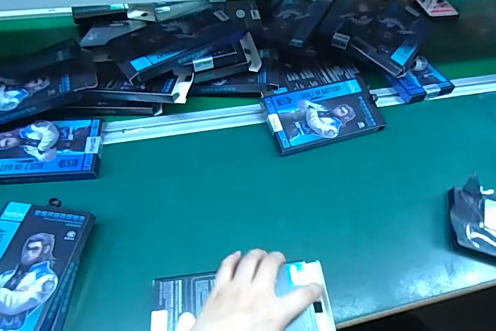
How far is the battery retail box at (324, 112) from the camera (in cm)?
52.0
